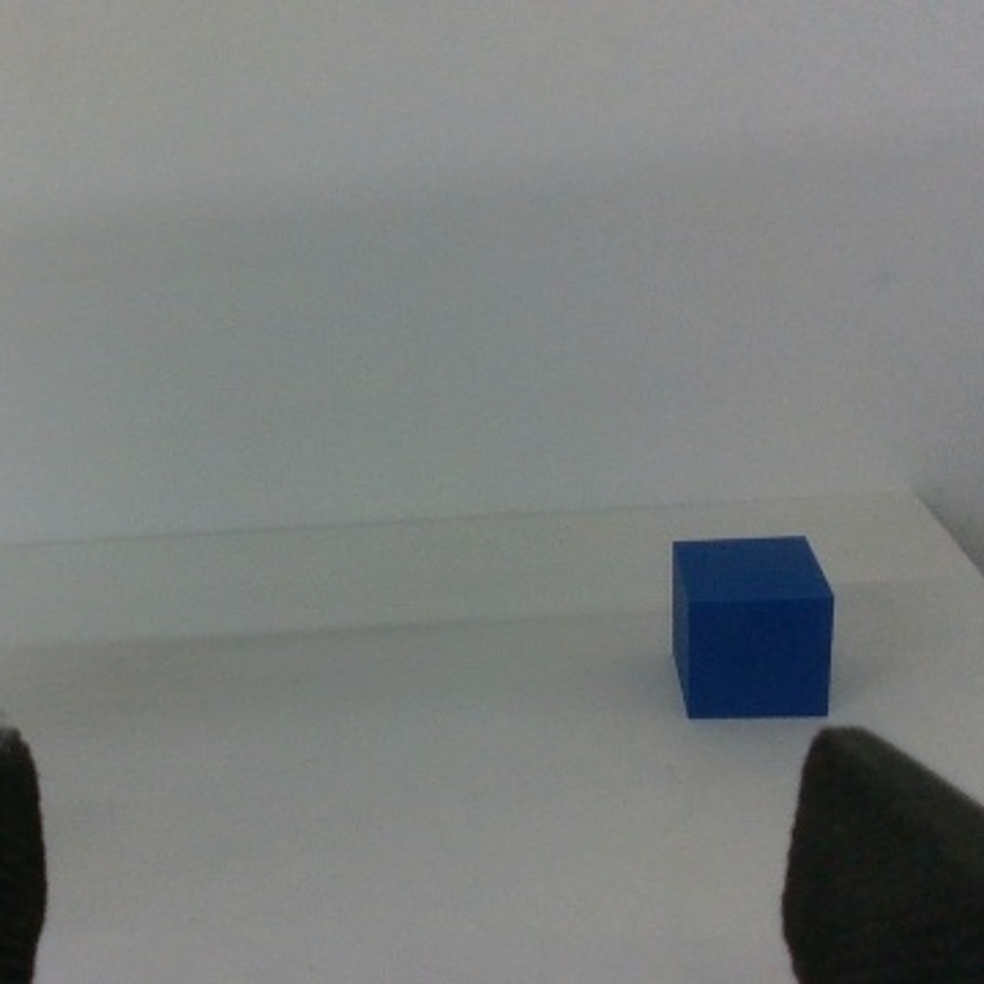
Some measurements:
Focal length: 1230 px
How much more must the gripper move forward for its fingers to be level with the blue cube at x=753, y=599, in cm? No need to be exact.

Approx. 30 cm.

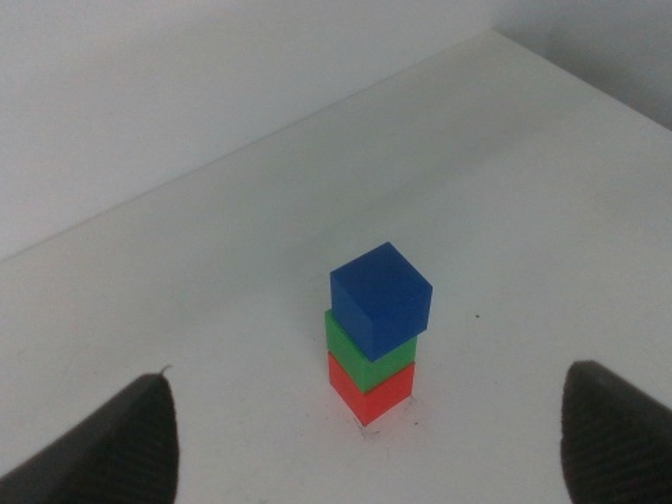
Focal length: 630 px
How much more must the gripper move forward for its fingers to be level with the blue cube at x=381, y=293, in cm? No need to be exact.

Approx. 28 cm.

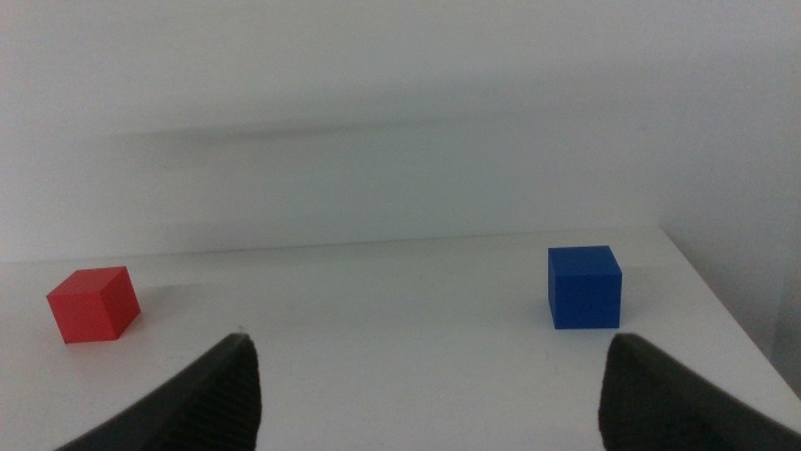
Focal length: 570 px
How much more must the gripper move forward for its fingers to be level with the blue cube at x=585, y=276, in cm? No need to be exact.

Approx. 30 cm.

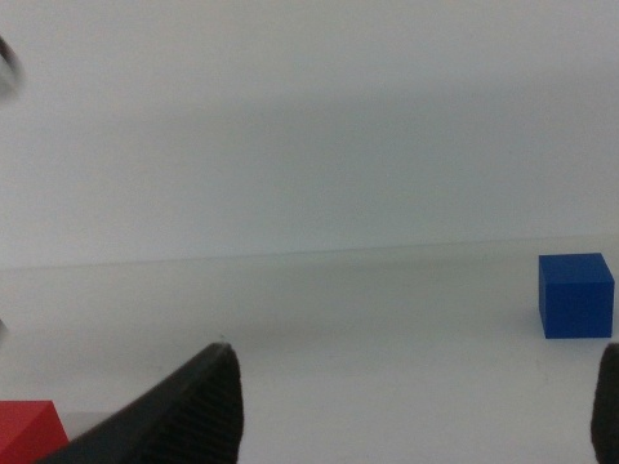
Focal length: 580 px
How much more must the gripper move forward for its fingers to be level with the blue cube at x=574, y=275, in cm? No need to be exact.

Approx. 31 cm.

